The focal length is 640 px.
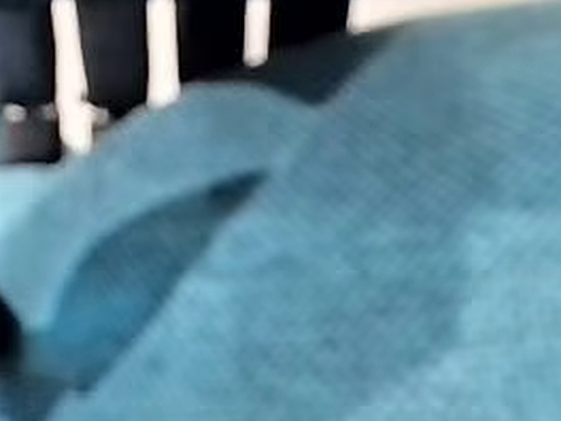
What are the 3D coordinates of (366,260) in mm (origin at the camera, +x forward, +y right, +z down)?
(84, 11, 6)

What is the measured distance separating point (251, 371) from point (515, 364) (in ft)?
0.10

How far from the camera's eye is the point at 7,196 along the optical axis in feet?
0.34

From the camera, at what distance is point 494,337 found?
8.1cm

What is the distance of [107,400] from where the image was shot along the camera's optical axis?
0.09 m

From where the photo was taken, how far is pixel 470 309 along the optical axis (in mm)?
82

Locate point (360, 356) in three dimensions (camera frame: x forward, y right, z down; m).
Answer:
(0.083, 0.009, 0.017)

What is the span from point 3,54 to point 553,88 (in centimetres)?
9.2

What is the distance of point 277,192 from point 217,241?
0.034ft

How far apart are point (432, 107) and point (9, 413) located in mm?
71

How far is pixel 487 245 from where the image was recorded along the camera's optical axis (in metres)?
0.08

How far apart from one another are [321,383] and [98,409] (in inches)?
1.14

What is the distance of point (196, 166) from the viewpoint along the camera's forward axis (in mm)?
89

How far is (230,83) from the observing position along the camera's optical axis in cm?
9.4

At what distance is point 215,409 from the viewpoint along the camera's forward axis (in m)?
0.08

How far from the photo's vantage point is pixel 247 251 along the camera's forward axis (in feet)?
0.28

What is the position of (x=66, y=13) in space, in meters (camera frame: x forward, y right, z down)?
(0.111, -0.039, -0.036)
